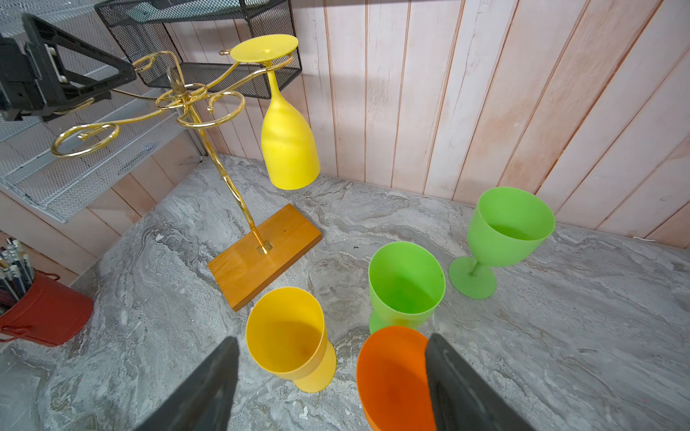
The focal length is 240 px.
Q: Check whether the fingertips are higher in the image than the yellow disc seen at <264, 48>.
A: No.
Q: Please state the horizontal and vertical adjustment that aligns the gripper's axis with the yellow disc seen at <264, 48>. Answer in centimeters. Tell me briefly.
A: Go 7.5 cm left and 12.0 cm up.
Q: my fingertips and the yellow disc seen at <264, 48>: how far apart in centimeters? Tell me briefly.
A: roughly 28.6 cm
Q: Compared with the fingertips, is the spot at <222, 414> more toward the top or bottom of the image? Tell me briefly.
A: The spot at <222, 414> is nearer the bottom of the image than the fingertips.
